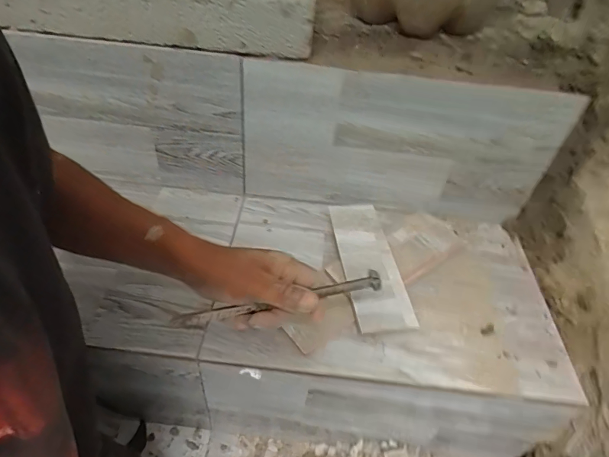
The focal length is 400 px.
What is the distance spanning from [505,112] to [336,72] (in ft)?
0.67

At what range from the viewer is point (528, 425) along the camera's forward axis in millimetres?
439

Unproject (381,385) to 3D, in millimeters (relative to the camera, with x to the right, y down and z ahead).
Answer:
(79, 161, 407)

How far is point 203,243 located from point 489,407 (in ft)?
1.12

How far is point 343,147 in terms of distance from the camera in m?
0.52

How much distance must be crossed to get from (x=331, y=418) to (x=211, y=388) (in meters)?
0.15

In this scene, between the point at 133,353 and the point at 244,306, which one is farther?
the point at 133,353

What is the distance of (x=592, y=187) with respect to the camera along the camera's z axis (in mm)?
527

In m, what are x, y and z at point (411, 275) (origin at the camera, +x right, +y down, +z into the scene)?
(0.136, 0.060, 0.505)

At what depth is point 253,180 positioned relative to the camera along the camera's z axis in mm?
566

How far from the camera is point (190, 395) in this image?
18.22 inches

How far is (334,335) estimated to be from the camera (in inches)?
16.90

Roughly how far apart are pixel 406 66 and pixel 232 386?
1.512 ft

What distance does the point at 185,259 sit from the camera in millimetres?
359

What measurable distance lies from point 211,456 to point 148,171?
1.288 feet

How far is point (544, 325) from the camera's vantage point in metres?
0.47

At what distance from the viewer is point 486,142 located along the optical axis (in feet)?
1.62

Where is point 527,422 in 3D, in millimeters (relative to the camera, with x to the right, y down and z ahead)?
(244, 213, 436)

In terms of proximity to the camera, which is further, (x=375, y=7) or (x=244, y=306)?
(x=375, y=7)

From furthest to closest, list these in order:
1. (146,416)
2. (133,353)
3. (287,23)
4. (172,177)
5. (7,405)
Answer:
(172,177) > (146,416) > (287,23) > (133,353) > (7,405)

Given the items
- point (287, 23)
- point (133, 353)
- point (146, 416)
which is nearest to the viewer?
point (133, 353)

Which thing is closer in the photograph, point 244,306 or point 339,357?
point 244,306

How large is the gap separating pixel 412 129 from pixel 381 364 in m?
0.28
